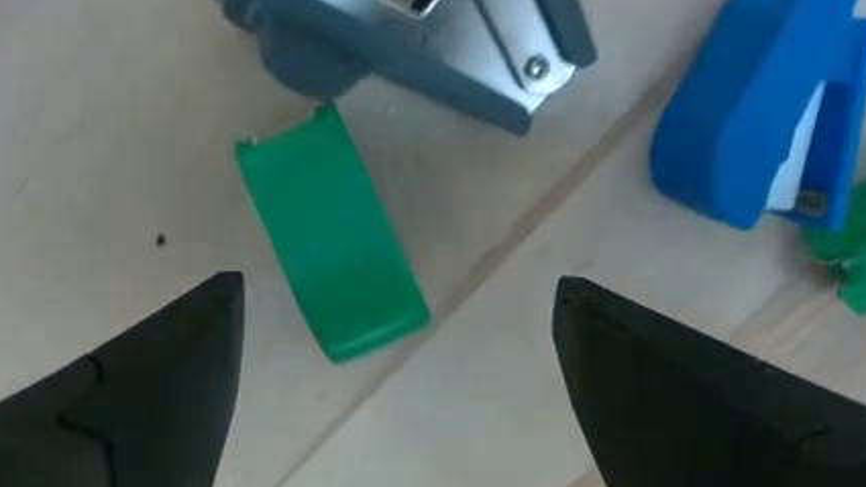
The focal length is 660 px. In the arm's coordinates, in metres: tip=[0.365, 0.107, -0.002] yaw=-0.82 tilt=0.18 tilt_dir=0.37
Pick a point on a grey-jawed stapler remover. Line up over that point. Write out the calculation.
Grey-jawed stapler remover: at (485, 45)
Where the gripper would land: (405, 302)
Error right in the image ≈ 0.011 m
Error up in the image ≈ 0.041 m
Image right, in the arm's axes = (cos(yaw), sin(yaw)) = (cos(-0.82), sin(-0.82)) = (0.682, -0.731)
Image up, in the arm's axes = (-sin(yaw), cos(yaw)) = (0.731, 0.682)
Move = error right × image right + error up × image up = 0.011 × (0.682, -0.731) + 0.041 × (0.731, 0.682) = (0.037, 0.020) m
Goal = tip + move = (0.365, 0.107) + (0.037, 0.020) = (0.402, 0.127) m
Length of the move = √(0.037² + 0.020²) = 0.042 m
Lined up to begin with (within 0.02 m)? 0.042 ≥ 0.02, so no
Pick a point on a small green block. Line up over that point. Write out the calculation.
Small green block: at (318, 204)
Where the gripper would land: (405, 302)
Error right in the image ≈ -0.014 m
Error up in the image ≈ 0.019 m
Image right, in the arm's axes = (cos(yaw), sin(yaw)) = (cos(-0.82), sin(-0.82)) = (0.682, -0.731)
Image up, in the arm's axes = (-sin(yaw), cos(yaw)) = (0.731, 0.682)
Move = error right × image right + error up × image up = -0.014 × (0.682, -0.731) + 0.019 × (0.731, 0.682) = (0.004, 0.023) m
Goal = tip + move = (0.365, 0.107) + (0.004, 0.023) = (0.369, 0.130) m
Length of the move = √(0.004² + 0.023²) = 0.023 m
Lined up to begin with (within 0.02 m)? 0.023 ≥ 0.02, so no
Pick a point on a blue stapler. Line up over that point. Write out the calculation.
Blue stapler: at (761, 121)
Where the gripper would land: (405, 302)
Error right in the image ≈ 0.053 m
Error up in the image ≈ 0.030 m
Image right, in the arm's axes = (cos(yaw), sin(yaw)) = (cos(-0.82), sin(-0.82)) = (0.682, -0.731)
Image up, in the arm's axes = (-sin(yaw), cos(yaw)) = (0.731, 0.682)
Move = error right × image right + error up × image up = 0.053 × (0.682, -0.731) + 0.030 × (0.731, 0.682) = (0.058, -0.018) m
Goal = tip + move = (0.365, 0.107) + (0.058, -0.018) = (0.423, 0.089) m
Length of the move = √(0.058² + (-0.018)²) = 0.061 m
Lined up to begin with (within 0.02 m)? 0.061 ≥ 0.02, so no
